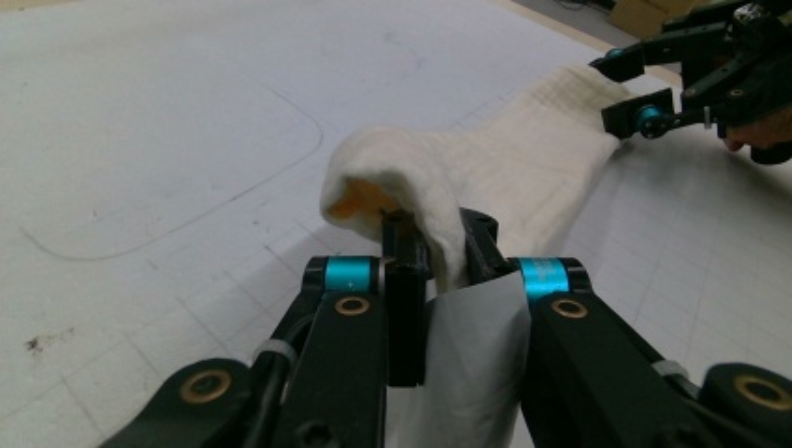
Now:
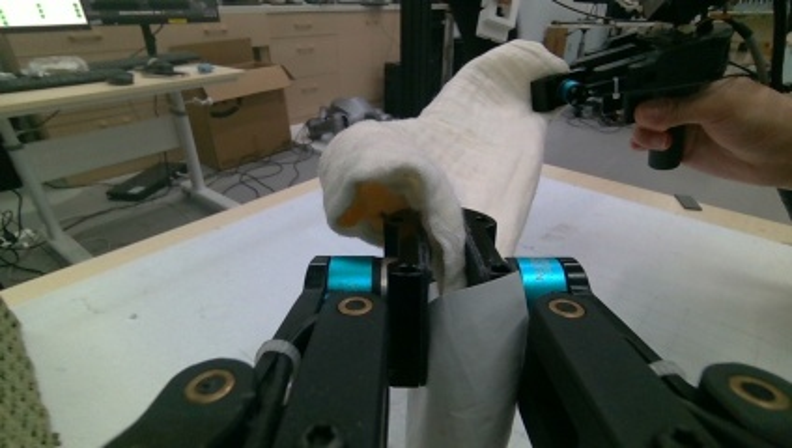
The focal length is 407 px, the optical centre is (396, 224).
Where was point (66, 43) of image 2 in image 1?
out of view
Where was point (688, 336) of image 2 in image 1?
[725, 253]
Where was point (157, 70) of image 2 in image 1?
out of view
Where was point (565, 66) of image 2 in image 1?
moved
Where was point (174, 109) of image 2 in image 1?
out of view
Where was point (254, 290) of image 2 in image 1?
[76, 120]
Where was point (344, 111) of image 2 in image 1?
out of view
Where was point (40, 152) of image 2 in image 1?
out of view
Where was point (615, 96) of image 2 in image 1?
moved
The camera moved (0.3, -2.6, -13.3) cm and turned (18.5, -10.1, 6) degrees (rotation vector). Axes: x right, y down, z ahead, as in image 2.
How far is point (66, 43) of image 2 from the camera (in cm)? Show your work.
Match in image 1: out of view, so can't triangulate
Depth by eye ≈ 197.1 cm
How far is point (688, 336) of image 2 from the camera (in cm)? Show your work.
Match in image 1: (725, 253)
Lens distortion: small
With the camera's turn undone = (725, 253) rotated by (-18.5, 10.1, -6) degrees = (907, 363)
Shift in x = 907 - 688 = 219 px
Pixels from centre = 907 - 396 = 511 px
Depth = (focal length × move right - pixels from centre × move ahead) / shift = (407 × 0.3 - 511 × (-13.3)) / 219 = (122.1 - (-6796.3)) / 219 = 6918.4 / 219 = 31.6 cm
